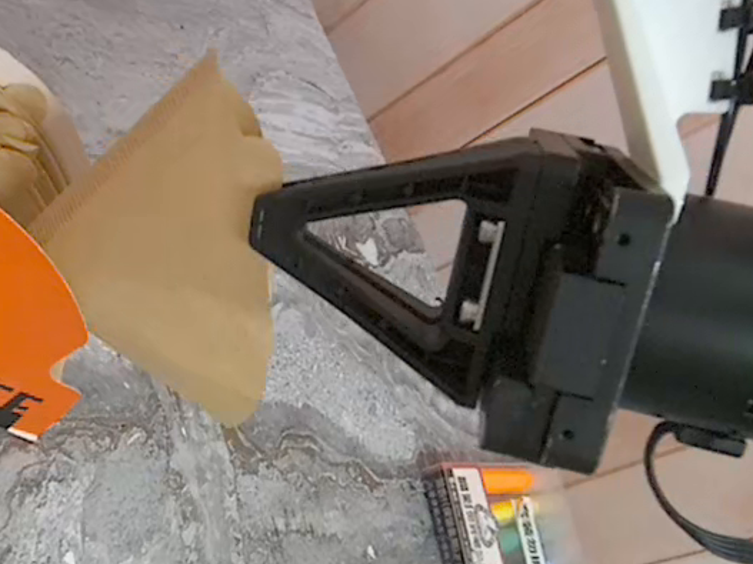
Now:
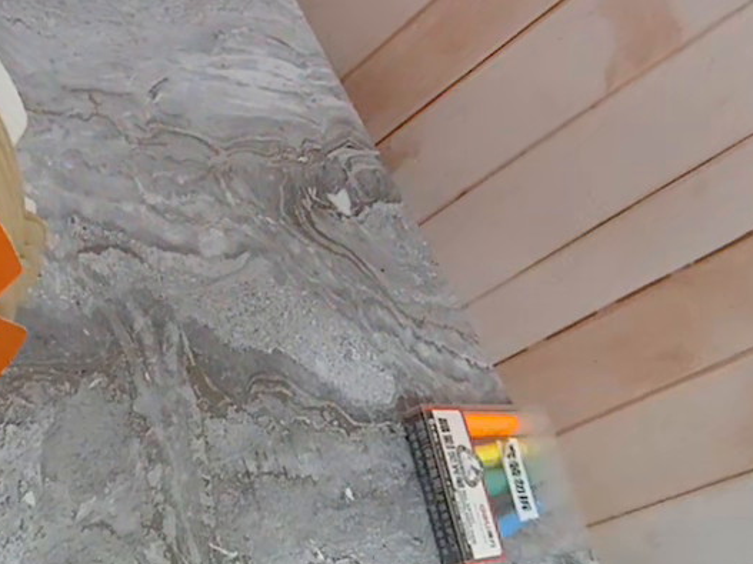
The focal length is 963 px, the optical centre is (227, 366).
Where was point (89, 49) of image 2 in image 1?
[133, 90]
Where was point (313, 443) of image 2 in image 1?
[338, 500]
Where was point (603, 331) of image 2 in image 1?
hidden
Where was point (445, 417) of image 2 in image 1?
[463, 476]
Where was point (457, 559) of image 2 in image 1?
out of view
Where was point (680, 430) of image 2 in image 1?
[685, 493]
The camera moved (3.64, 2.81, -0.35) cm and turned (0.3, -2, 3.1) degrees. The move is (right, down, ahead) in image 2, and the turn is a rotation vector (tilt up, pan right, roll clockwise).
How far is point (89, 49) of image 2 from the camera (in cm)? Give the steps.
Match in image 1: (133, 90)
Lens distortion: small, but non-square pixels can throw off triangulation
Depth by eye ≈ 53.3 cm
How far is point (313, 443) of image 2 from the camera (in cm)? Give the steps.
Match in image 1: (338, 500)
Lens distortion: small, but non-square pixels can throw off triangulation
Depth by eye ≈ 53.2 cm
